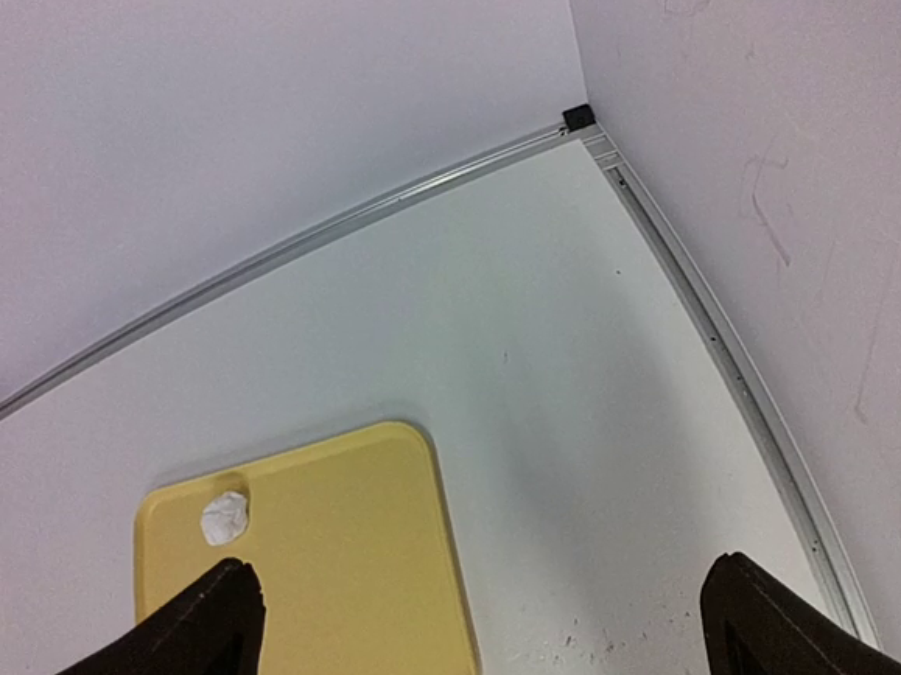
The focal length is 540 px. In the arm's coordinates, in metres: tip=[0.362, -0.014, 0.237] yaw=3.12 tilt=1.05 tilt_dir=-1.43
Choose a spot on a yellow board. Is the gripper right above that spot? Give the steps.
Yellow board: at (347, 545)
Spot straight below the gripper: (595, 609)
Gap right in the picture: about -0.172 m
Gap up in the picture: about 0.048 m
Picture right, in the arm's axes = (cos(yaw), sin(yaw)) = (cos(3.12), sin(3.12)) = (-1.000, 0.022)
Picture up, in the arm's axes = (-sin(yaw), cos(yaw)) = (-0.022, -1.000)
Move = gap right * picture right + gap up * picture up = -0.172 * (-1.000, 0.022) + 0.048 * (-0.022, -1.000) = (0.171, -0.052) m
Target = tip + move = (0.362, -0.014) + (0.171, -0.052) = (0.533, -0.066) m
Length of the move = sqrt(0.171^2 + (-0.052)^2) = 0.179 m
Lined up (within 0.02 m)? 0.179 >= 0.02, so no
